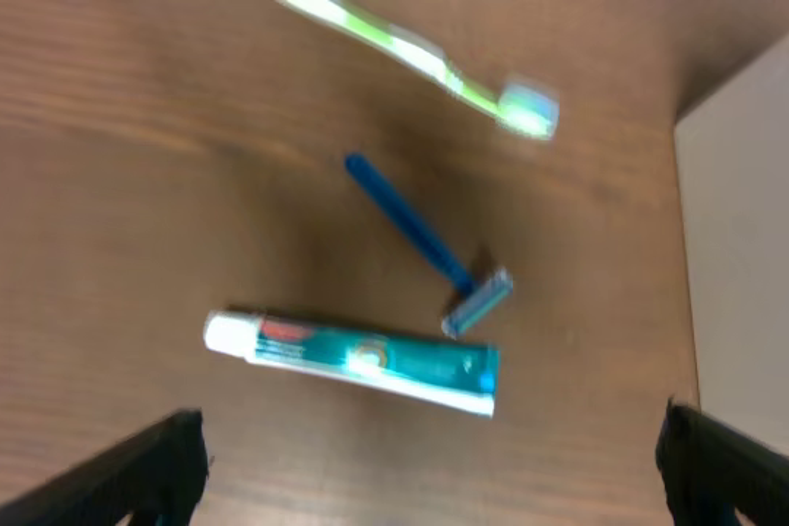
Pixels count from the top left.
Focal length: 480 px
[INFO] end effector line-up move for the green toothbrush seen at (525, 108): Right: 62 mm / up: 30 mm
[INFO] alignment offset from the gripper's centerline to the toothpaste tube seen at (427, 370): Right: 3 mm / down: 83 mm
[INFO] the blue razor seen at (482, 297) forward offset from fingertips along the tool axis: 148 mm
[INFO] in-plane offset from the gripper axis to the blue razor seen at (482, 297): Right: 32 mm / down: 55 mm
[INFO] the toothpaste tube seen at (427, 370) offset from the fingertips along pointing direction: 123 mm
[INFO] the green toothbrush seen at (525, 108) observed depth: 290 mm
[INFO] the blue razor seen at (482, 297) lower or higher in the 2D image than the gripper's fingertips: Higher
